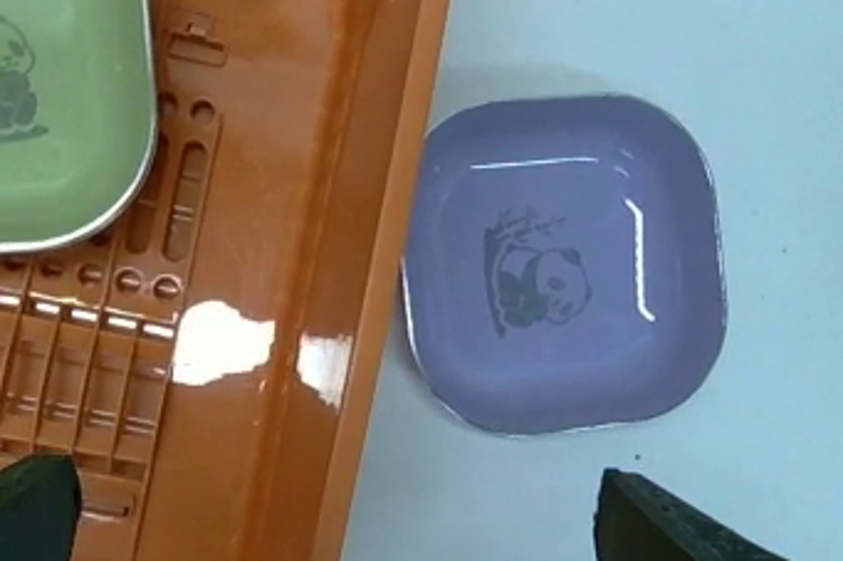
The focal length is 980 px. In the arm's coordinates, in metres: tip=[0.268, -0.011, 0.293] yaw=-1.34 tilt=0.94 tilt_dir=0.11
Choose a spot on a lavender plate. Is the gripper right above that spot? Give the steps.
Lavender plate: pixel (562, 285)
Going straight down, the gripper lands at: (250, 444)
Offset right in the picture: about 0.143 m
Offset up in the picture: about 0.074 m
Picture right, in the arm's axes = (cos(yaw), sin(yaw)) = (cos(-1.34), sin(-1.34)) = (0.229, -0.973)
Picture up, in the arm's axes = (-sin(yaw), cos(yaw)) = (0.973, 0.229)
Move = offset right * picture right + offset up * picture up = 0.143 * (0.229, -0.973) + 0.074 * (0.973, 0.229) = (0.105, -0.122) m
Target = tip + move = (0.268, -0.011) + (0.105, -0.122) = (0.373, -0.133) m
Length of the move = sqrt(0.105^2 + (-0.122)^2) = 0.161 m
Lined up (within 0.02 m)? 0.161 >= 0.02, so no
